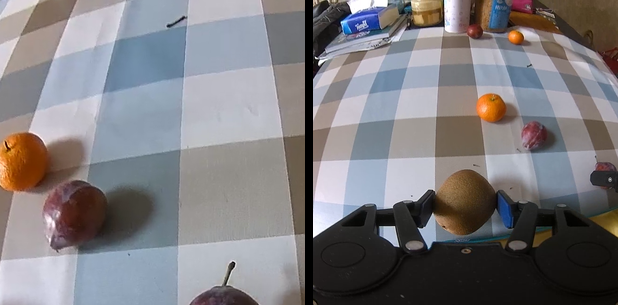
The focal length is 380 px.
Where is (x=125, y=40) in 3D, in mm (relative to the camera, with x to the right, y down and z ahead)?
(-26, -98, 331)

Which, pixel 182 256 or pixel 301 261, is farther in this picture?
pixel 182 256

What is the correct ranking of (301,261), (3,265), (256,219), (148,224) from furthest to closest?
1. (3,265)
2. (148,224)
3. (256,219)
4. (301,261)

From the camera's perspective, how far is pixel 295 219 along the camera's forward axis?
19.4cm

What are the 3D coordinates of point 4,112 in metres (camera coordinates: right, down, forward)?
(-0.135, -0.040, 0.336)

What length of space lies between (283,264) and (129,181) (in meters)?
0.108

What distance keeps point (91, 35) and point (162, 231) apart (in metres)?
0.217

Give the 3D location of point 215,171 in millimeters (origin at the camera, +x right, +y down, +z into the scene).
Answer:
(37, 11, 227)

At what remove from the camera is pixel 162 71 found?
292 millimetres

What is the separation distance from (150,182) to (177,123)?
4.6cm

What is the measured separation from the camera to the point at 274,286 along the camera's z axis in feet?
0.585

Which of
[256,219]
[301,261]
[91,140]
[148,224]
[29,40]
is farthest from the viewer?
[29,40]

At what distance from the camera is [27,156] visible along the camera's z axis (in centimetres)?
25.3

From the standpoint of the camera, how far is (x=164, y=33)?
31.9 centimetres

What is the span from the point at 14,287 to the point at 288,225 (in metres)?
0.174

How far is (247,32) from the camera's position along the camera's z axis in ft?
0.949

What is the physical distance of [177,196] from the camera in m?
0.226

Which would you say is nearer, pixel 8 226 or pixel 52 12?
pixel 8 226

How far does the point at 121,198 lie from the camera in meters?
0.239

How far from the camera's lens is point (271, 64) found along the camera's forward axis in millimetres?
262

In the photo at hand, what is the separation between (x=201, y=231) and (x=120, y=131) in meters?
0.098

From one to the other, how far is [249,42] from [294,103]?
72 mm

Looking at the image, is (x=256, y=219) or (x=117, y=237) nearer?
(x=256, y=219)
